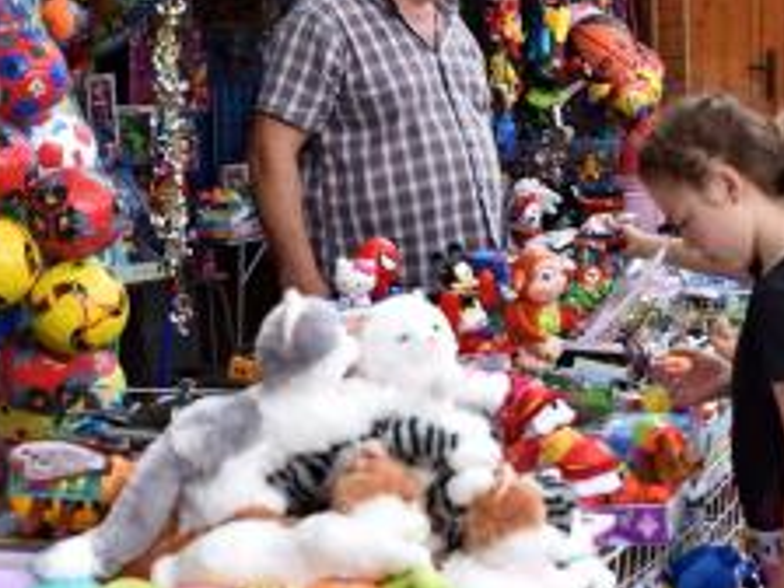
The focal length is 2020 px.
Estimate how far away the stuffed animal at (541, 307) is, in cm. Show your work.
Edge pixels: (542, 244), (529, 369)
True span ≈ 26.0 cm
Span in pixels = √((542 - 529)² + (369 - 244)²) = 126 px
Distance from the camera = focal length · true span / span in pixels = 2020 · 26.0 / 126 = 416.8 cm
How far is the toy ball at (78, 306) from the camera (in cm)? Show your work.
Edge pixels: (26, 306), (128, 306)
True span ≈ 18.9 cm
Span in pixels = 128 - 26 = 102 px
Distance from the camera = focal length · true span / span in pixels = 2020 · 18.9 / 102 = 374.3 cm
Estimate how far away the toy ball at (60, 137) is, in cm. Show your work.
Edge pixels: (28, 137), (95, 137)
True span ≈ 12.7 cm
Span in pixels = 95 - 28 = 67 px
Distance from the camera = focal length · true span / span in pixels = 2020 · 12.7 / 67 = 382.9 cm
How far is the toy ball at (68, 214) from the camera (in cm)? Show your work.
Edge pixels: (28, 215), (121, 215)
True span ≈ 17.2 cm
Span in pixels = 121 - 28 = 93 px
Distance from the camera = focal length · true span / span in pixels = 2020 · 17.2 / 93 = 373.6 cm
